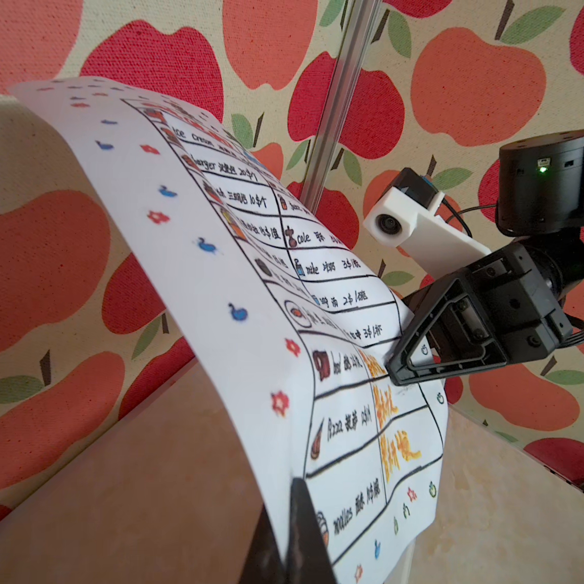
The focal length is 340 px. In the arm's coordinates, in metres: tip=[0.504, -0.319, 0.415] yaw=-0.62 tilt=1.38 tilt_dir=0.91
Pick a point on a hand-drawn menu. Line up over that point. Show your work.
Hand-drawn menu: pixel (291, 320)
Going straight down, the gripper lands at: (287, 494)
Offset right in the picture ~ -0.004 m
Offset up in the picture ~ 0.042 m
Picture right, in the arm's axes = (cos(yaw), sin(yaw)) = (cos(-0.62), sin(-0.62)) = (0.814, -0.581)
Picture up, in the arm's axes = (-sin(yaw), cos(yaw)) = (0.581, 0.814)
Move = offset right * picture right + offset up * picture up = -0.004 * (0.814, -0.581) + 0.042 * (0.581, 0.814) = (0.021, 0.037) m
Target = tip + move = (0.504, -0.319) + (0.021, 0.037) = (0.525, -0.282) m
Length of the move = sqrt(0.021**2 + 0.037**2) = 0.043 m
Lined up already (within 0.02 m)? 0.043 >= 0.02, so no
